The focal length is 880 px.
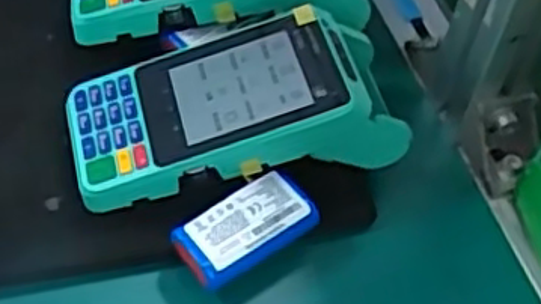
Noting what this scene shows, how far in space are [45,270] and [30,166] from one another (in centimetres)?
5.7

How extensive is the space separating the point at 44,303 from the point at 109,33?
15.5 cm

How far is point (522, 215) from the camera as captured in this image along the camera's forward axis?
1.544 feet

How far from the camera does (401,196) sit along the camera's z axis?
48.5cm

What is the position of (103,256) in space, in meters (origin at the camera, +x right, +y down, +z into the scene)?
(-0.084, 0.052, 0.436)

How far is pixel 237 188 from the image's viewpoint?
43.7cm

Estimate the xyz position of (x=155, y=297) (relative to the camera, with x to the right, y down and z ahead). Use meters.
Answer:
(-0.056, 0.071, 0.432)

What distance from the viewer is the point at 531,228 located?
0.461 metres

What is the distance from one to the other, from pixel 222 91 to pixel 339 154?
6.8 cm

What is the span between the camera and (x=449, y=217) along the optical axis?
48.1 cm

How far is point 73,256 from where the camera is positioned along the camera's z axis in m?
0.434

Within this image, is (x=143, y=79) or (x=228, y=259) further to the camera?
(x=143, y=79)

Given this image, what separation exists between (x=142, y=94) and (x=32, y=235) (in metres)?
0.092

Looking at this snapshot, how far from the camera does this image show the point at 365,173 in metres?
0.476

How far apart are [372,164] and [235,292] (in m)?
0.098

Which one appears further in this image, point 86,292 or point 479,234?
point 479,234

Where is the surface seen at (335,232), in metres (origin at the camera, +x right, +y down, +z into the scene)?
(0.033, 0.042, 0.465)

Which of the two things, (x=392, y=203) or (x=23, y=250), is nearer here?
(x=23, y=250)

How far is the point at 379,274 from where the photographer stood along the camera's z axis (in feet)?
1.504

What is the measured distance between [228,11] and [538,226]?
7.79 inches

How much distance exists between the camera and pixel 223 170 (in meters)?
0.435
